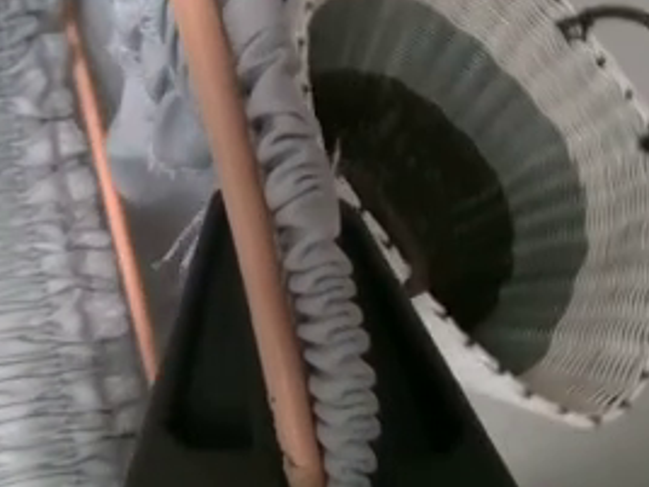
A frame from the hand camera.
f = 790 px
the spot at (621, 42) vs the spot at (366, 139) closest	the spot at (366, 139)
